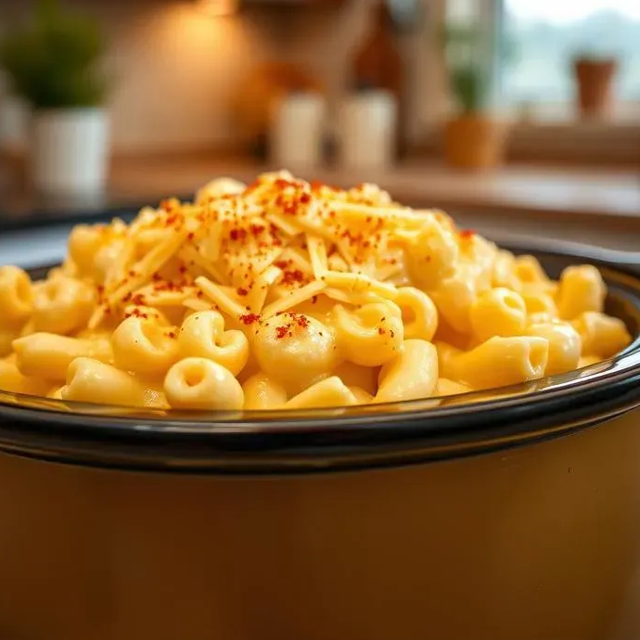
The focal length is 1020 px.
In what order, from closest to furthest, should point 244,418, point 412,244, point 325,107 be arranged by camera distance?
point 244,418, point 412,244, point 325,107

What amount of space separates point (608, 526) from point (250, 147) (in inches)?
108

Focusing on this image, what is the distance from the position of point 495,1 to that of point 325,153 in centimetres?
68

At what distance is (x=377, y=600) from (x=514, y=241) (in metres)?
0.40

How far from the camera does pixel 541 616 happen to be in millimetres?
407

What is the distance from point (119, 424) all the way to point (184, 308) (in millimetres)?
183

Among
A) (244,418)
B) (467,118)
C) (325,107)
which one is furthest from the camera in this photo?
(325,107)

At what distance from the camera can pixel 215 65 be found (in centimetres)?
314

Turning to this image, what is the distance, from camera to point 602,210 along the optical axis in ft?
6.03

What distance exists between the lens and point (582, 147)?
9.07 feet

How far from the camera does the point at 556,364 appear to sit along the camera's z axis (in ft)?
1.63

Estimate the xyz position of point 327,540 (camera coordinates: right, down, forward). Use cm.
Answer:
(0, 8, 36)

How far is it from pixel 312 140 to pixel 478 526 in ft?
8.19

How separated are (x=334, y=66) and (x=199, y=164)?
624 mm

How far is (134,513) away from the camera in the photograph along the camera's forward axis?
0.36 m

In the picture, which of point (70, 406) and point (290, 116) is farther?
point (290, 116)

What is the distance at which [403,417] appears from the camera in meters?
0.33

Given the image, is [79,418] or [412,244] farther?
[412,244]

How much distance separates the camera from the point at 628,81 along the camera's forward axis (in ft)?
9.02

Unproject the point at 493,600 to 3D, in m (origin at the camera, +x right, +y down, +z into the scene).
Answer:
(0.07, 0.11, 0.39)

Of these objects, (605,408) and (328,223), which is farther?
(328,223)

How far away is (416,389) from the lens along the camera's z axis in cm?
45

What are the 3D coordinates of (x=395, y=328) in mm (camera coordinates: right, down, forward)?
(34, 4, 459)
